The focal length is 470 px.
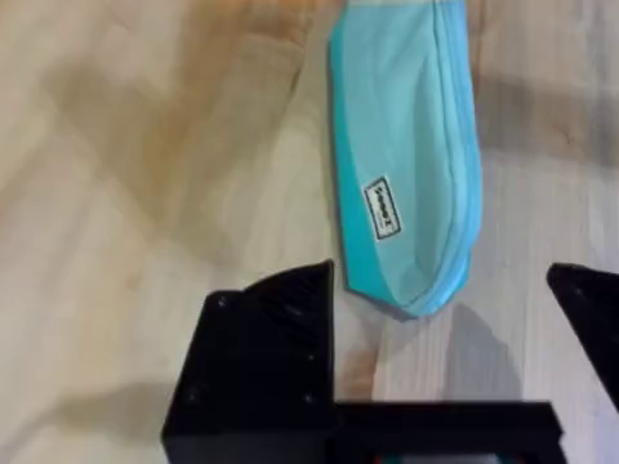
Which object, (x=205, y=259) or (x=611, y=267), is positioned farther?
(x=611, y=267)

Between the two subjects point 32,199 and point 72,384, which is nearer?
point 72,384

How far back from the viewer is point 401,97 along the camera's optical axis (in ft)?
0.822

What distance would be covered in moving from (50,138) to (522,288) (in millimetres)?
314

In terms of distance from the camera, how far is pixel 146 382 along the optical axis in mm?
258

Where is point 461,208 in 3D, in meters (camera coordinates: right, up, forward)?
(0.071, 0.011, 0.217)

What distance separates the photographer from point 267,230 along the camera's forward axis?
29.5cm

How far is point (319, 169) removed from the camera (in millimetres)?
315

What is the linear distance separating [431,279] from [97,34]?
0.278 m

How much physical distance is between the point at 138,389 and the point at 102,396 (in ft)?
0.059

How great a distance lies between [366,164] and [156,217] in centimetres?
13.0

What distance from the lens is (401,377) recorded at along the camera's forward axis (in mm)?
272

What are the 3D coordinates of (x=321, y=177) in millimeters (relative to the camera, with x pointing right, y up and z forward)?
(9, 36, 313)

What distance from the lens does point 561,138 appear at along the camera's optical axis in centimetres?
35.1

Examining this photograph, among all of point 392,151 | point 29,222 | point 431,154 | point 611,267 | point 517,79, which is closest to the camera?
point 431,154

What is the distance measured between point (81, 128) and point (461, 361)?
10.88 inches

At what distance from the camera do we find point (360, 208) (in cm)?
27.1

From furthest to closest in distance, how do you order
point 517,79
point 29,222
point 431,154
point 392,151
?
point 517,79
point 29,222
point 392,151
point 431,154

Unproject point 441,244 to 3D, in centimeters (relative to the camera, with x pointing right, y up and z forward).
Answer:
(6.4, -0.6, 22.4)

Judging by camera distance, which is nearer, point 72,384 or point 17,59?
point 72,384

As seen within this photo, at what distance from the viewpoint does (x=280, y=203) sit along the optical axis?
0.303 metres

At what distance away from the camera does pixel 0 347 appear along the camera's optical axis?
10.10 inches

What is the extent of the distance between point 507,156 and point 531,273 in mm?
89
